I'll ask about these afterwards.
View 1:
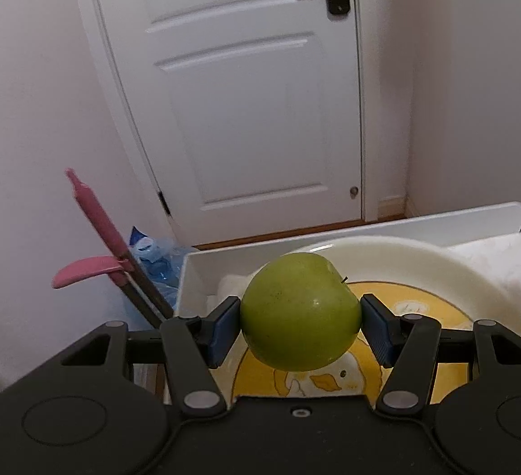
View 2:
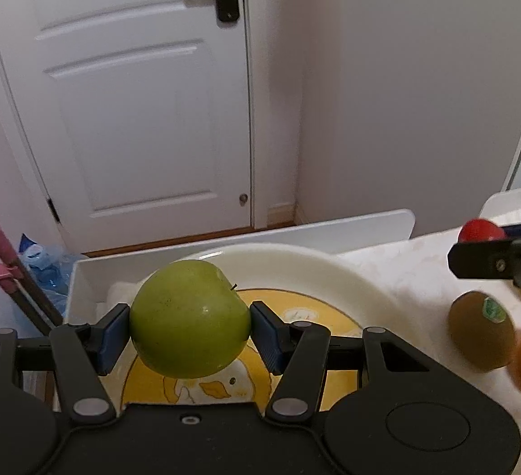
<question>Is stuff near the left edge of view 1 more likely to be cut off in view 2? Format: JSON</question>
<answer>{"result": "yes"}</answer>
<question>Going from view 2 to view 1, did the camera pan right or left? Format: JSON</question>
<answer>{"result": "left"}</answer>
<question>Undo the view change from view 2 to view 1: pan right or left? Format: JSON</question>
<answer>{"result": "right"}</answer>
